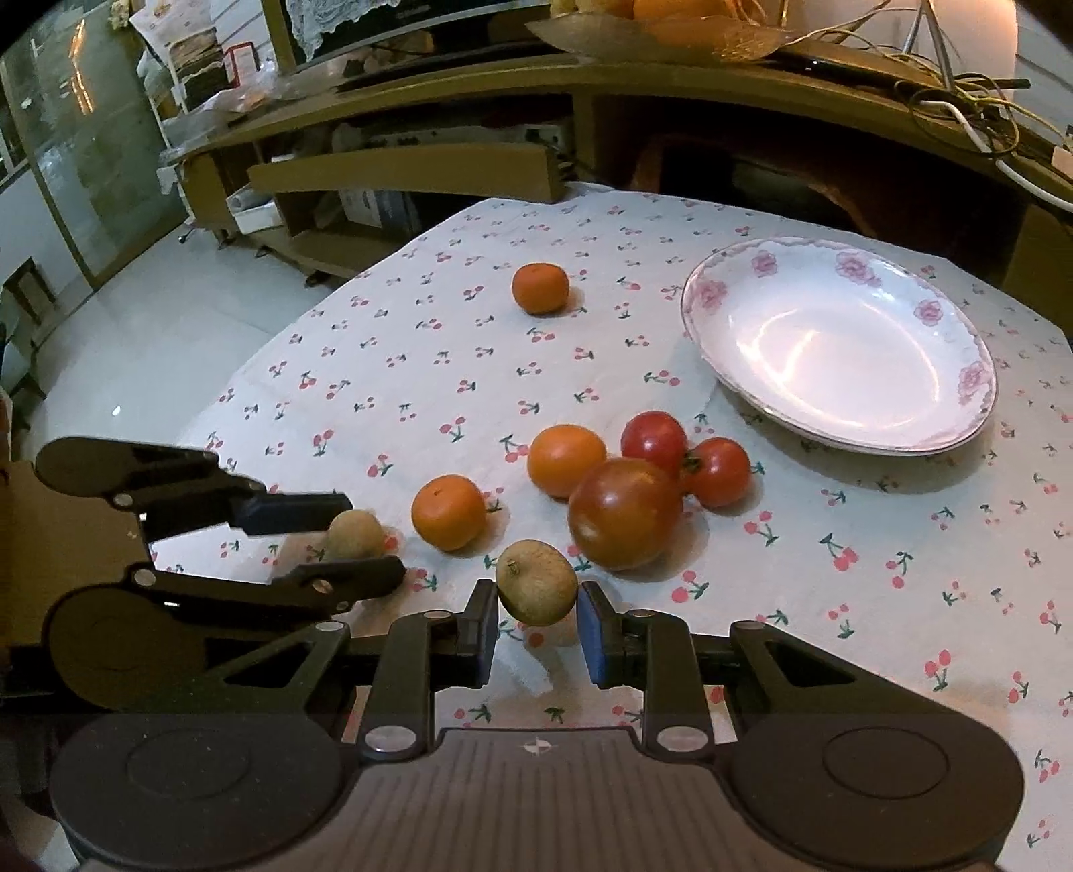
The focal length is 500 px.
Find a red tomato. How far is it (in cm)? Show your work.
Location: (717, 470)
Endpoints: (693, 448), (742, 497)
Span in the image = sqrt((742 - 693)^2 + (497 - 448)^2) = 69 px
True span ≈ 2.8 cm
Distance = focal length * true span / span in the image = 500 * 2.8 / 69 = 20.3 cm
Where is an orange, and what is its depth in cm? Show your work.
Location: (448, 516)
Endpoints: (419, 535), (479, 490)
Span in the image = sqrt((479 - 419)^2 + (535 - 490)^2) = 75 px
True span ≈ 3.1 cm
Distance = focal length * true span / span in the image = 500 * 3.1 / 75 = 20.7 cm
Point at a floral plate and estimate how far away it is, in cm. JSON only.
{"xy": [839, 343], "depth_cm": 24.0}
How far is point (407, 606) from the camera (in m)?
0.19
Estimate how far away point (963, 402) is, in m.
0.18
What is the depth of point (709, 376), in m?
0.25
